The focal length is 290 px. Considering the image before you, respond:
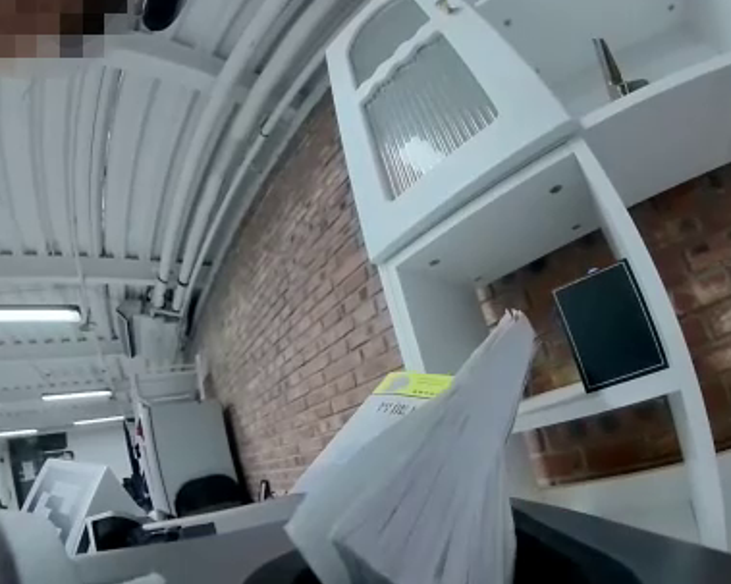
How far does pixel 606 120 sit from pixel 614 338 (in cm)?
22.1

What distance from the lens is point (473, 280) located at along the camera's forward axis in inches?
19.08

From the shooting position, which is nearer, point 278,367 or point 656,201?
point 656,201

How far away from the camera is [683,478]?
0.202 meters

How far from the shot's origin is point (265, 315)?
1537mm

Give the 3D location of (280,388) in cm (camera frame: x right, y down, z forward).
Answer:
(-41.5, 43.9, 136.0)

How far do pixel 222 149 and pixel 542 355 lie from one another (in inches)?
72.59

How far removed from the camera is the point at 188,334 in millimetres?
3403

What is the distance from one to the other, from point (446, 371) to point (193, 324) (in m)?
3.489

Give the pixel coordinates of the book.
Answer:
(421, 505)

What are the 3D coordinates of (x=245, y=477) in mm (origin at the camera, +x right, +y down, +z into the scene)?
(-917, 1243, 1832)

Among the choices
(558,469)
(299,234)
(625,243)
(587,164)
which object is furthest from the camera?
(299,234)

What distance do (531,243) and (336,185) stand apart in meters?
0.881

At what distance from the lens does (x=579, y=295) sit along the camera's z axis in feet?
0.811

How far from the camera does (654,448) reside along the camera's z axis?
28.6 centimetres

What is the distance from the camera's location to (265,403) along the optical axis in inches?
59.40

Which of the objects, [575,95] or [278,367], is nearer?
[575,95]

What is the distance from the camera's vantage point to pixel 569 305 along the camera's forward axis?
0.832ft
